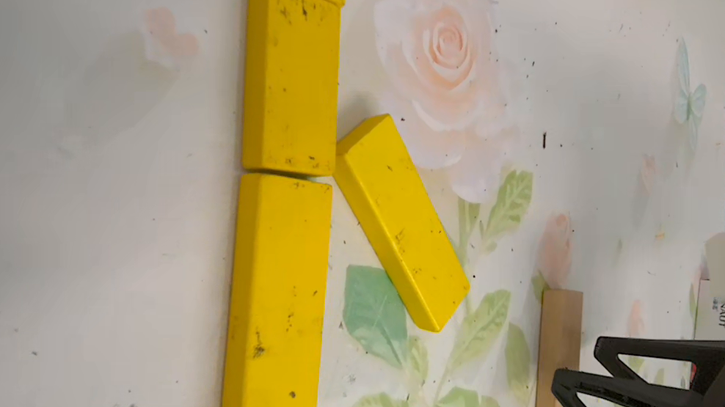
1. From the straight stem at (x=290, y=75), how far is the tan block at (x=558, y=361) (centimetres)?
22.6 cm
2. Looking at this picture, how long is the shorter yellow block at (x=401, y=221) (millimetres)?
90 mm
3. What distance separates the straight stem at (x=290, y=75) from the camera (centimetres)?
16.5 cm
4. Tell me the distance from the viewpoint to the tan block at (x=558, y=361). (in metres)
0.303 m
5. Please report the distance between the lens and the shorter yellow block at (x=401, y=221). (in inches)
7.9 in
